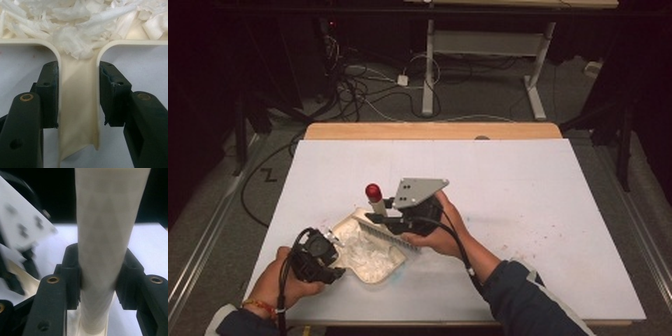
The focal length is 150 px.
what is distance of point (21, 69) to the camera 108 millimeters
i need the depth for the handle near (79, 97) 98 millimeters
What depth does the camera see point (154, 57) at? 120 millimeters
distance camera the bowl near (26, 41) 85 millimeters
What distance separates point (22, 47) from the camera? 108 millimeters
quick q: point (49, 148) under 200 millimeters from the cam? Yes
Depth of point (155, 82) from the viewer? 121 millimeters
